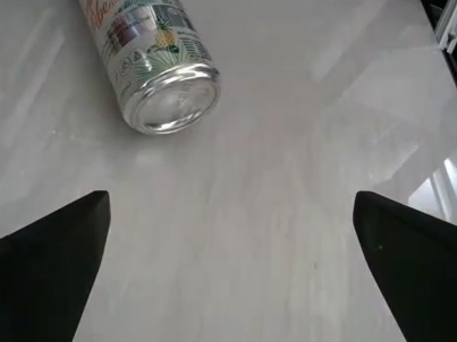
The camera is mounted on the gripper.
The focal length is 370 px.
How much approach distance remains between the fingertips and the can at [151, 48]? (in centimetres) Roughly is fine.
9 cm
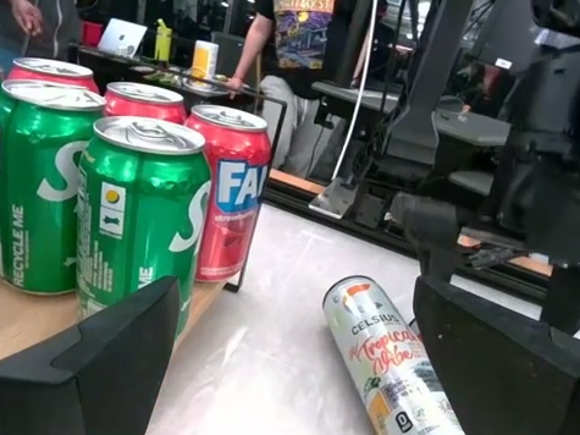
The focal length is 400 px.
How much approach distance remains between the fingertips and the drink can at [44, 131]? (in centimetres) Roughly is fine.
11 cm
